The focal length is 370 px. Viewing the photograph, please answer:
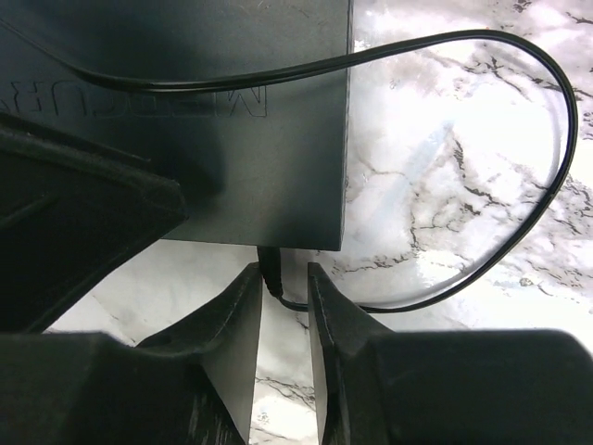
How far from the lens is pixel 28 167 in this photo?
0.238 feet

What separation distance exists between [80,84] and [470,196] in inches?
5.49

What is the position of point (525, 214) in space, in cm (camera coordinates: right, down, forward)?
(8.3, -0.4, 13.2)

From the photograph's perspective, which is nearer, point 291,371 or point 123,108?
point 123,108

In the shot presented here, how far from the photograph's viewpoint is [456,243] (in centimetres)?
14.0

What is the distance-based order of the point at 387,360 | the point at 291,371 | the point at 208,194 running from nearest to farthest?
1. the point at 387,360
2. the point at 208,194
3. the point at 291,371

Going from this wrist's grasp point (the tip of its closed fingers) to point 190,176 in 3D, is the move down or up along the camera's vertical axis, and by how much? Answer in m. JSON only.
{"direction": "up", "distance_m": 0.036}

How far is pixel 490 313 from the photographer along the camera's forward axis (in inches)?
5.79

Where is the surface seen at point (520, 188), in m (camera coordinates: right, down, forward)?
(0.080, -0.013, 0.130)

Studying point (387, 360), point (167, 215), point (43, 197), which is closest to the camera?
point (387, 360)

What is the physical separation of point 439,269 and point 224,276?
0.091m

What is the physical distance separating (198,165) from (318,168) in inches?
1.56

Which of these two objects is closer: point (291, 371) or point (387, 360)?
point (387, 360)

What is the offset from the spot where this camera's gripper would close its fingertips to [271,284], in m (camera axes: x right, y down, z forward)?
(-0.005, 0.005, 0.003)

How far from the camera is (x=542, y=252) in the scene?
13.6 cm

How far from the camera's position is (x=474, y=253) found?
0.140 m

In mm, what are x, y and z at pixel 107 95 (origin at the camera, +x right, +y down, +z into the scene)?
(-62, -42, 116)

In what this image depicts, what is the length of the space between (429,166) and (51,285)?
0.121 metres

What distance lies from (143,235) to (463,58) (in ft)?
0.377

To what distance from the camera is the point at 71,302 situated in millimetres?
85

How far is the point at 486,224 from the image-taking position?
0.136 m

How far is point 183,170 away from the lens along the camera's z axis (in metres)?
0.122

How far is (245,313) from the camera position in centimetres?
10.5

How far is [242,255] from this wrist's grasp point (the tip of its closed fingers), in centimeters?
2.1

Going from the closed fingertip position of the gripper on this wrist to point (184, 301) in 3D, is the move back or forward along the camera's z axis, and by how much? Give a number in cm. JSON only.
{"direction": "forward", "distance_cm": 2.2}

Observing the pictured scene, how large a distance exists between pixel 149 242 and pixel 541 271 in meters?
0.140

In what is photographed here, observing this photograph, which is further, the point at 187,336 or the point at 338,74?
the point at 338,74
